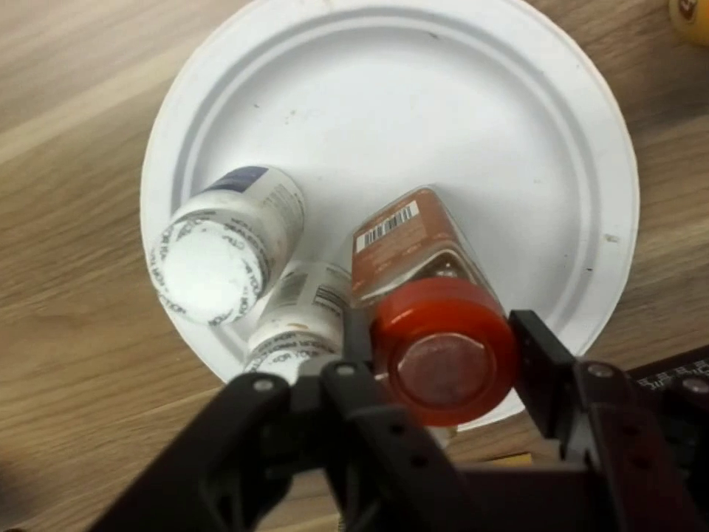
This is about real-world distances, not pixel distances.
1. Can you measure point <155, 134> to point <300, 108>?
About 6.5 centimeters.
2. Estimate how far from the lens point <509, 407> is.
About 26.7 centimeters.
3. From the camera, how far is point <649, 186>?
About 24.4 centimeters.
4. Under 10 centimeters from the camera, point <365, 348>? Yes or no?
No.
